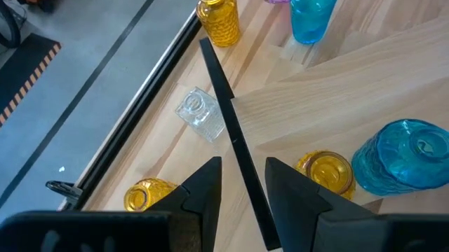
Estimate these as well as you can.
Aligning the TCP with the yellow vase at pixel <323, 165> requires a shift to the right.
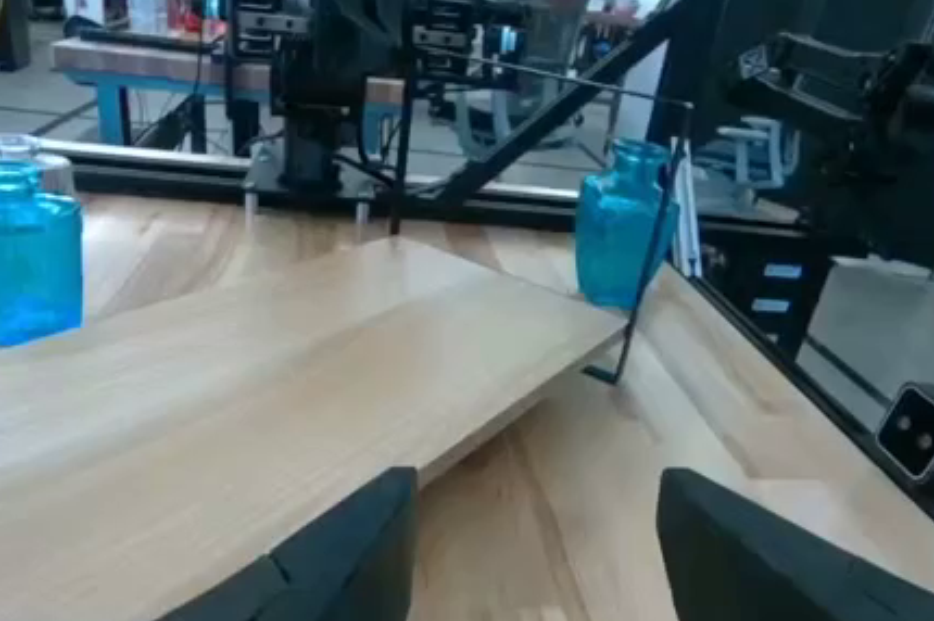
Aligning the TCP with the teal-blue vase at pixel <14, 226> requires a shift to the left.
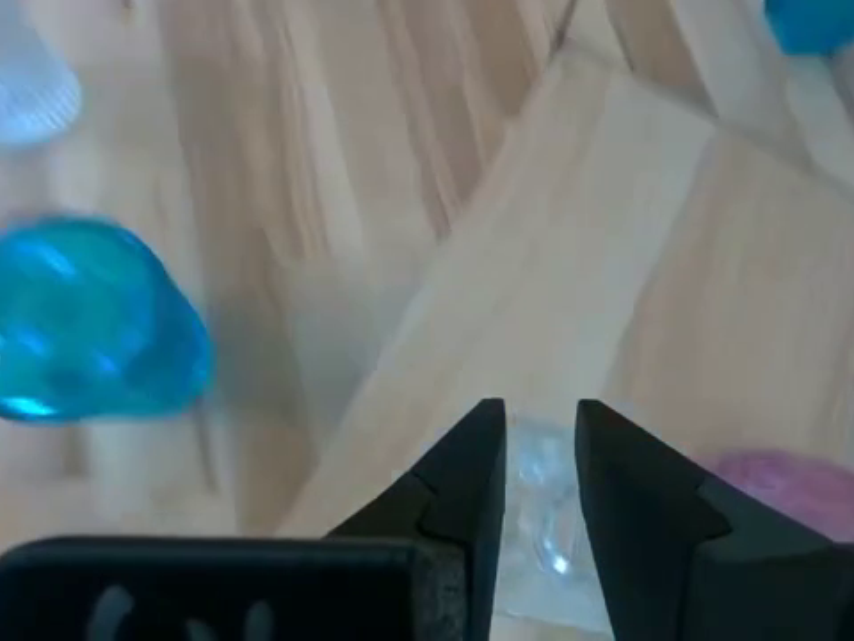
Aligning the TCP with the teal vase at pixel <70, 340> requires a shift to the left.
